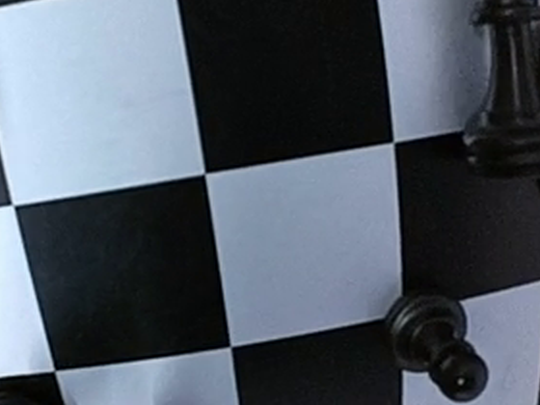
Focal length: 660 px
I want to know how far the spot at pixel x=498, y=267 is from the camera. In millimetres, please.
Roughly 118 millimetres
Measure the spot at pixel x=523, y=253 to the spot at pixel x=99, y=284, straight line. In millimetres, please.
Roughly 77 millimetres
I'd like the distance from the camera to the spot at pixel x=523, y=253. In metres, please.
Roughly 0.12 metres
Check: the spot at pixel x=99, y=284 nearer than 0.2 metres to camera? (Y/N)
Y
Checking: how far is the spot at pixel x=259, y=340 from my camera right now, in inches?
Roughly 4 inches
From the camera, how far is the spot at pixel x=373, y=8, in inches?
Roughly 4 inches
